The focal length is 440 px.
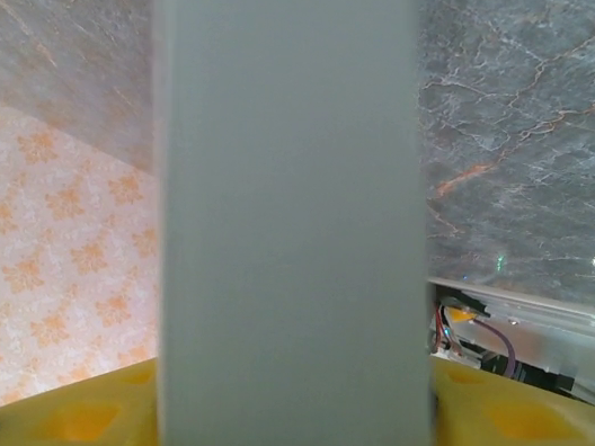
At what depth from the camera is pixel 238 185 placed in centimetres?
6.1

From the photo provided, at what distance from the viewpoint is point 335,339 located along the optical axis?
0.200 feet

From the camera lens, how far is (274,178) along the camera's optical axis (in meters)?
0.06

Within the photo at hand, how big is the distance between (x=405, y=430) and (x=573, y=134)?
11.0 centimetres

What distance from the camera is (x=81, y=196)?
2.285 ft

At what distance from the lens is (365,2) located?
6.2 centimetres

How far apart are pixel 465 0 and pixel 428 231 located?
0.696 ft

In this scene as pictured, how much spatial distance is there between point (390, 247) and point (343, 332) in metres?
0.01

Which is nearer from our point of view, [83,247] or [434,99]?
[434,99]

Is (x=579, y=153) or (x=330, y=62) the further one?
(x=579, y=153)

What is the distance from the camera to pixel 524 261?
0.27m

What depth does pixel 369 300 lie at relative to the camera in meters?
0.06

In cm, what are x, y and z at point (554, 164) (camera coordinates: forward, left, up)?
(14.9, -8.8, 2.0)

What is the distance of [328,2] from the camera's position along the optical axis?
2.41 inches

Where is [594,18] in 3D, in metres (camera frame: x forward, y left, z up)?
(0.089, -0.061, 0.042)

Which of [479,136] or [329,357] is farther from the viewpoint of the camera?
[479,136]

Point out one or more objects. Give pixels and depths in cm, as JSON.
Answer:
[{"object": "patterned wall", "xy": [23, 257], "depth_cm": 66.7}]
